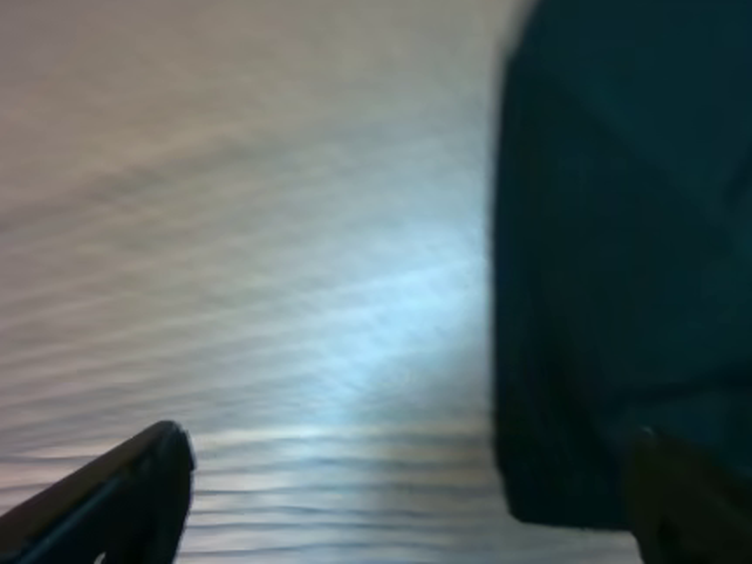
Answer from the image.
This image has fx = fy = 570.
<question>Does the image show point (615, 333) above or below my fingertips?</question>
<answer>Above.</answer>
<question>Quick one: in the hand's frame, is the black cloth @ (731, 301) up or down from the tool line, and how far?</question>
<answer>3.5 centimeters down.</answer>
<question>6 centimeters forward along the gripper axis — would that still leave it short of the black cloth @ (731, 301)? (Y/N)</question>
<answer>Y.</answer>
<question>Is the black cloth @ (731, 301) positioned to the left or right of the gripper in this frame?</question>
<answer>Right.</answer>
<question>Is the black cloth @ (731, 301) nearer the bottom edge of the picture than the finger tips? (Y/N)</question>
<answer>N.</answer>
